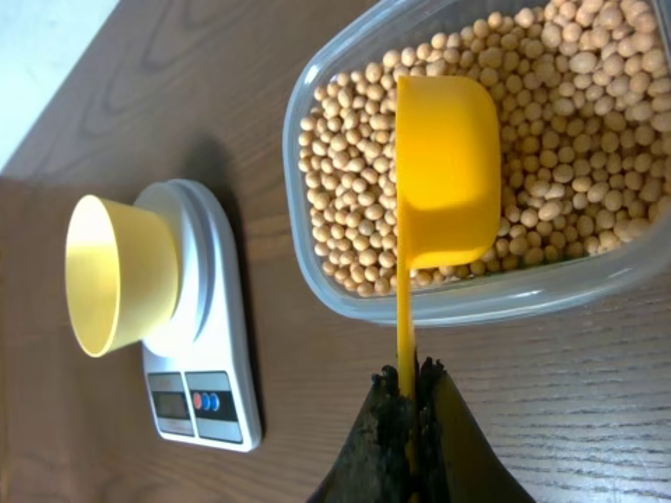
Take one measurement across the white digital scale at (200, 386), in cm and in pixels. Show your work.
Actual span ≈ 21.4 cm
Edge pixels: (171, 180), (209, 446)
Span in the image = √((209 − 171)² + (446 − 180)²) = 269 px
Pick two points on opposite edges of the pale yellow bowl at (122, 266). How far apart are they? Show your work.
Actual span ≈ 10.0 cm
Edge pixels: (122, 204), (122, 345)
Span in the image = 345 − 204 = 141 px
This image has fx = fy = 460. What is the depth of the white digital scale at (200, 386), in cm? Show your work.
Distance = focal length × actual span ÷ span in the image = 460 × 21.4 ÷ 269 = 36.6 cm
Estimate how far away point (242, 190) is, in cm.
35.6
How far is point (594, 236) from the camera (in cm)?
16.1
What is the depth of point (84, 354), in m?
0.59
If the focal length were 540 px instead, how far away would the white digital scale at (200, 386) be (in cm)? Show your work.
Distance = focal length × actual span ÷ span in the image = 540 × 21.4 ÷ 269 = 43.0 cm
